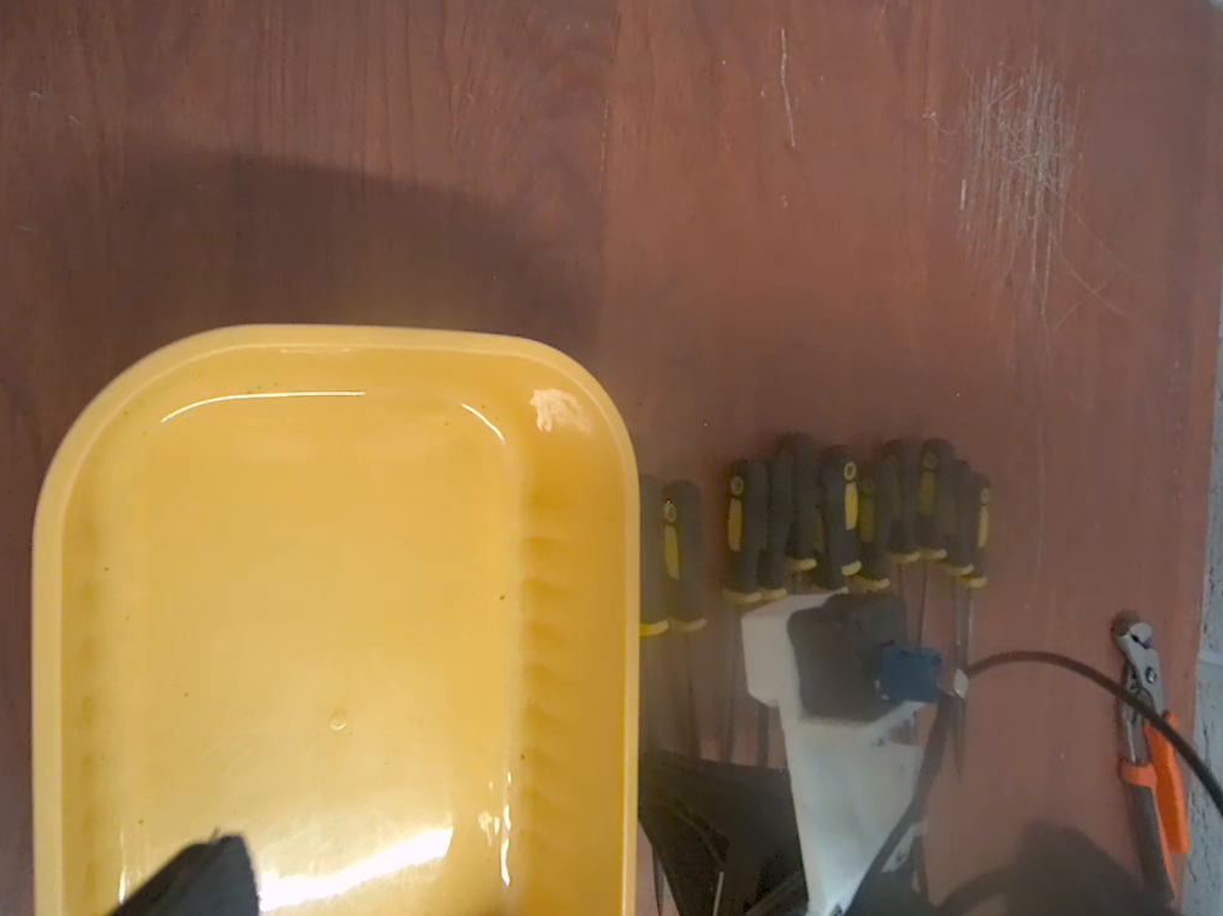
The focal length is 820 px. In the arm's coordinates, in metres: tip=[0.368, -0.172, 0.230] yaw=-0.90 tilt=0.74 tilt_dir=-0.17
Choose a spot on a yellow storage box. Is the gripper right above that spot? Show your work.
Yellow storage box: pixel (310, 594)
Spot straight below the gripper: (280, 560)
Error right in the image ~ 0.010 m
Error up in the image ~ -0.012 m
Image right, in the arm's axes = (cos(yaw), sin(yaw)) = (cos(-0.90), sin(-0.90)) = (0.622, -0.783)
Image up, in the arm's axes = (-sin(yaw), cos(yaw)) = (0.783, 0.622)
Move = error right * image right + error up * image up = 0.010 * (0.622, -0.783) + (-0.012) * (0.783, 0.622) = (-0.003, -0.015) m
Target = tip + move = (0.368, -0.172) + (-0.003, -0.015) = (0.365, -0.187) m
Length of the move = sqrt((-0.003)**2 + (-0.015)**2) = 0.015 m
Lined up (within 0.02 m)? 0.015 < 0.02, so yes
